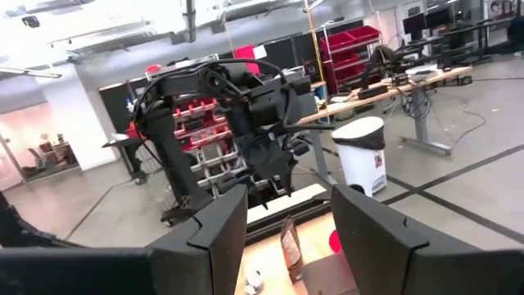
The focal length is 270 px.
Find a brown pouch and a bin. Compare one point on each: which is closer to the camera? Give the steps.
Brown pouch: at (290, 242), depth ~ 52.6 cm
Bin: at (357, 138), depth ~ 208.5 cm
Compare the depths: 52.6 < 208.5
Closer to the camera: brown pouch
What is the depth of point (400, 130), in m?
3.572
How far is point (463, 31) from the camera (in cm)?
487.8
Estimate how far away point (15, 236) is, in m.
0.544
